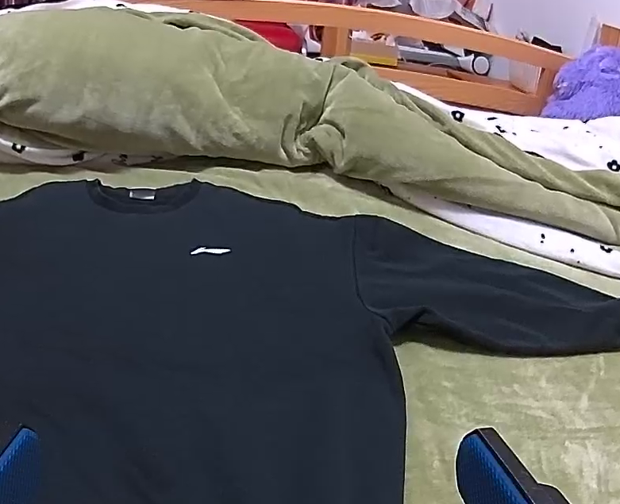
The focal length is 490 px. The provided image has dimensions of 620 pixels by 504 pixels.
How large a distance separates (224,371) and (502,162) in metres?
0.589

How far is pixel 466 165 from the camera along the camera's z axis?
0.725 metres

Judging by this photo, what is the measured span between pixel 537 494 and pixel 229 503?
279 millimetres

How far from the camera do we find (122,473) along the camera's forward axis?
31.5 centimetres

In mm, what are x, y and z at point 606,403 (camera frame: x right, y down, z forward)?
(329, 155, 447)

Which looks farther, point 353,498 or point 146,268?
point 146,268

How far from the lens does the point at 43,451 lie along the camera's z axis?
316 mm

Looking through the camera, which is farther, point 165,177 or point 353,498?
point 165,177

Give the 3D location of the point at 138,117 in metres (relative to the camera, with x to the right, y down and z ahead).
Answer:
(-0.259, -0.211, 0.705)

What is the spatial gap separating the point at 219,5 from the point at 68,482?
103.4cm

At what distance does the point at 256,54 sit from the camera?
80.3cm

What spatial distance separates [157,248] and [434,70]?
5.273 ft

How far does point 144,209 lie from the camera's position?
654 mm

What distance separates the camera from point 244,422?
0.371 meters

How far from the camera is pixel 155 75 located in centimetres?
71.4

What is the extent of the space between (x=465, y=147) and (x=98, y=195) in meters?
0.594

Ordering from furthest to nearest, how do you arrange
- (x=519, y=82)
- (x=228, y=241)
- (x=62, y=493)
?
(x=519, y=82), (x=228, y=241), (x=62, y=493)

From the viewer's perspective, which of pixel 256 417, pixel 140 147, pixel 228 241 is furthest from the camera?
pixel 140 147

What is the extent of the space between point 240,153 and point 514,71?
1.277m

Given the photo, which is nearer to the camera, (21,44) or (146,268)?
(146,268)

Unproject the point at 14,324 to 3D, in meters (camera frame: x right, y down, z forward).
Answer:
(-0.293, 0.069, 0.422)

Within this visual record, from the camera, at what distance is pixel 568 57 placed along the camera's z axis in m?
1.204

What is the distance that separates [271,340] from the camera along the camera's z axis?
46.3cm
